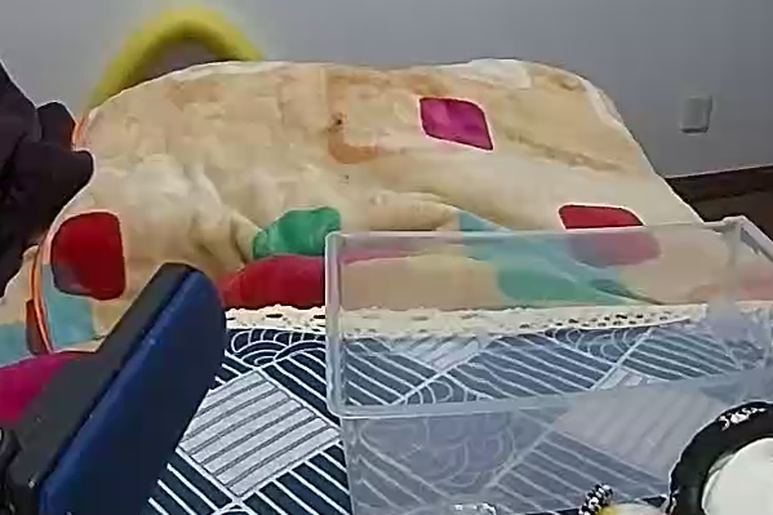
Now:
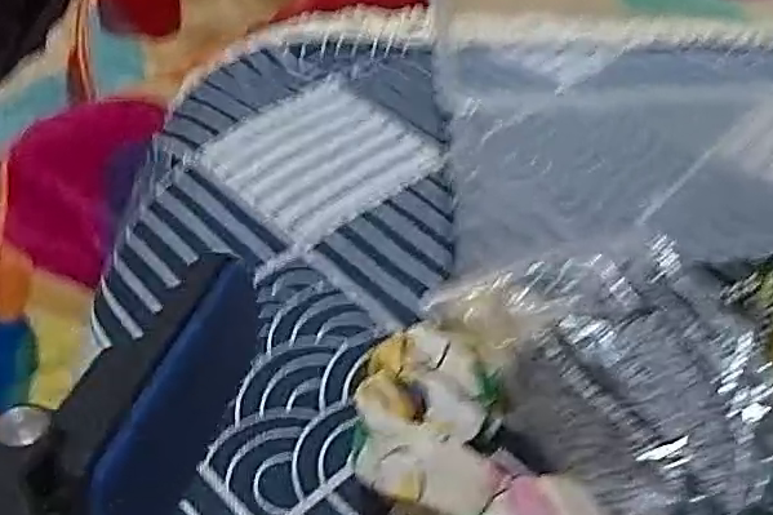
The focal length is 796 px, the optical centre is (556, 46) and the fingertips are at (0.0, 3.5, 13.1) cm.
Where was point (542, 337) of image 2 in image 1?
out of view
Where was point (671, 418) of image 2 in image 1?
out of view
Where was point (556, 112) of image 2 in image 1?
[432, 397]
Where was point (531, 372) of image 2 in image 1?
out of view
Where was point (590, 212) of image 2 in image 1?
[455, 475]
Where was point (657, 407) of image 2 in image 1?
out of view
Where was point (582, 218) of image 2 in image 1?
[449, 480]
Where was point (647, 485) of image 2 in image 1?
out of view
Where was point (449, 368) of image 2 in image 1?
out of view
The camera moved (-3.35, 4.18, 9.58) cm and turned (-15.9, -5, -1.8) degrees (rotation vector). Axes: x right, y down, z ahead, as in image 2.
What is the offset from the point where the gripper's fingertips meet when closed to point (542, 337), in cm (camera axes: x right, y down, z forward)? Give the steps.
Same point in image 1: out of view, so can't triangulate
Depth ≈ 18.8 cm
Right of the camera ≈ -0.3 cm
Down from the camera ≈ 7.2 cm
From the fingertips = (right, down, depth) - fingertips = (-0.3, 7.2, 18.8) - (0.0, 3.5, 13.1) = (-0.3, 3.7, 5.7) cm
Would the fingertips close on that exact spot? no
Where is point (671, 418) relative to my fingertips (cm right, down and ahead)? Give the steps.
Same point in image 1: out of view, so can't triangulate
Depth ≈ 17.2 cm
Right of the camera ≈ 2.7 cm
Down from the camera ≈ 8.8 cm
From the fingertips = (right, down, depth) - fingertips = (2.7, 8.8, 17.2) - (0.0, 3.5, 13.1) = (2.7, 5.3, 4.1) cm
Would the fingertips close on that exact spot? no
